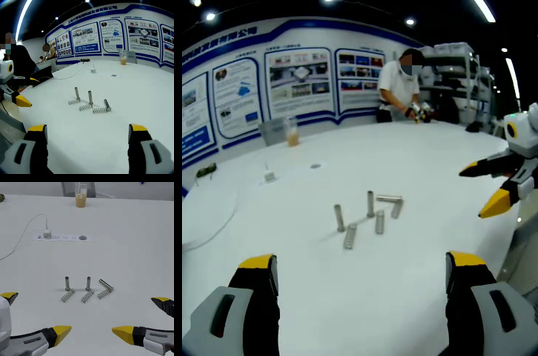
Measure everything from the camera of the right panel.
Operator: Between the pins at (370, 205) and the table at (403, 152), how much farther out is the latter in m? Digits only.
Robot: 0.35
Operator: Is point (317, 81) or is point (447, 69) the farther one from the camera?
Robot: point (447, 69)
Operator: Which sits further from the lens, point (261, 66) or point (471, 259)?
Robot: point (261, 66)
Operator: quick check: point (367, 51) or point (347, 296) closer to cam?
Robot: point (347, 296)
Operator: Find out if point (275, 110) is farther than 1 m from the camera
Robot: Yes.
